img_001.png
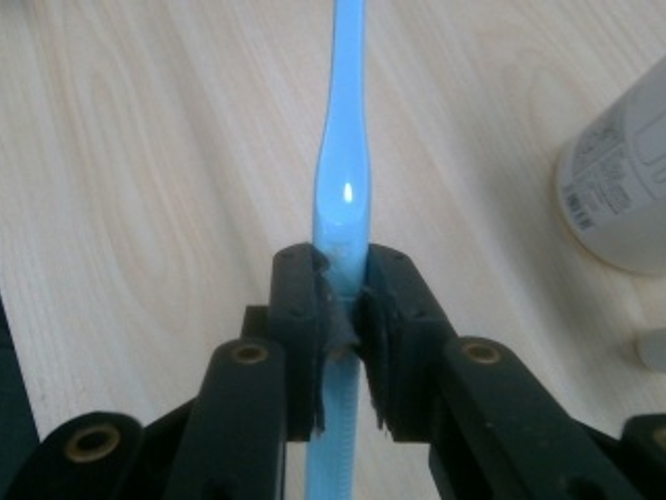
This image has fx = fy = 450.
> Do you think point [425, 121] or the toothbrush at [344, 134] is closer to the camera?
toothbrush at [344, 134]
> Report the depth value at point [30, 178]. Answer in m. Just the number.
0.184
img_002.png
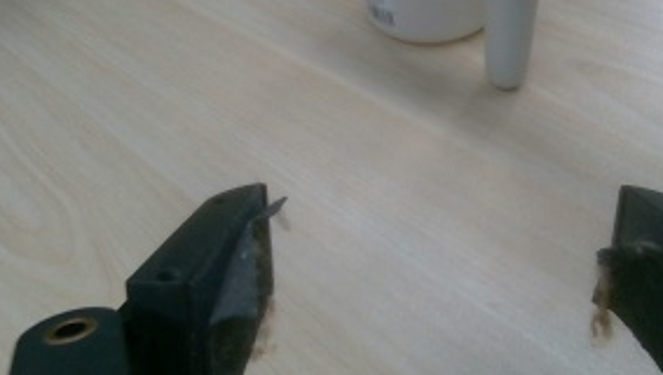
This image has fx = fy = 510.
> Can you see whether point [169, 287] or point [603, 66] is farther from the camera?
point [603, 66]
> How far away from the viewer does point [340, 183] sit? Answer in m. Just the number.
0.198
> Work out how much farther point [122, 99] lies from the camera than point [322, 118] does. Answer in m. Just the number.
0.036
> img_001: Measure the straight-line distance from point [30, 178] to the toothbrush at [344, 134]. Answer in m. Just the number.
0.161
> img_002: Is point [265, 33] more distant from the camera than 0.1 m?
Yep.
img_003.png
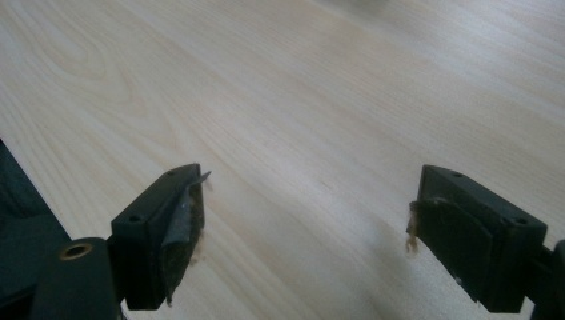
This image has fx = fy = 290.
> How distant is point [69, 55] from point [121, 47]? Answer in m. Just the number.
0.034
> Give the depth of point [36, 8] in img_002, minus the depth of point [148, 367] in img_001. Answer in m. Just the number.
0.152
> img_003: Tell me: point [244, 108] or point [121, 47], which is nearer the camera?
point [244, 108]
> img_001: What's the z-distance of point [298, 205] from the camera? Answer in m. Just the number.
0.193
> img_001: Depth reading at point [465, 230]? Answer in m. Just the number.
0.197
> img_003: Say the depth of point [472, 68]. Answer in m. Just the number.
0.159
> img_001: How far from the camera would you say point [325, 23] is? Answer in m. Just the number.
0.213
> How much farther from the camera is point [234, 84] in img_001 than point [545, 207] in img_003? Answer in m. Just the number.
0.079
